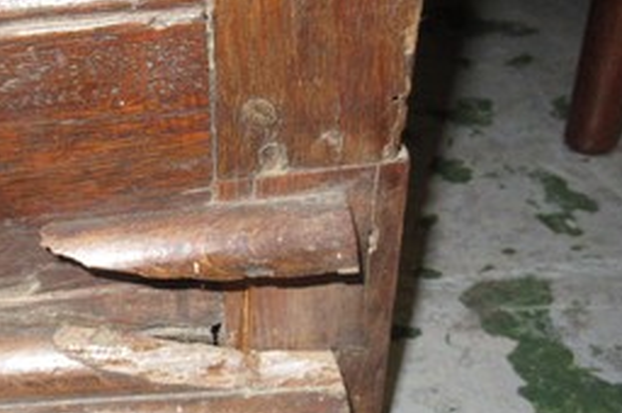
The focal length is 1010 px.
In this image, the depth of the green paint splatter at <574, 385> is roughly 44 cm.
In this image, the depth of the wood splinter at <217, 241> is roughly 29 cm.
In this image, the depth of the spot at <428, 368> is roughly 46 cm.
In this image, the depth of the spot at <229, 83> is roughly 28 cm.
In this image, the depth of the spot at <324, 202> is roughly 30 cm.
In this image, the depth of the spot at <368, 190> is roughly 30 cm.
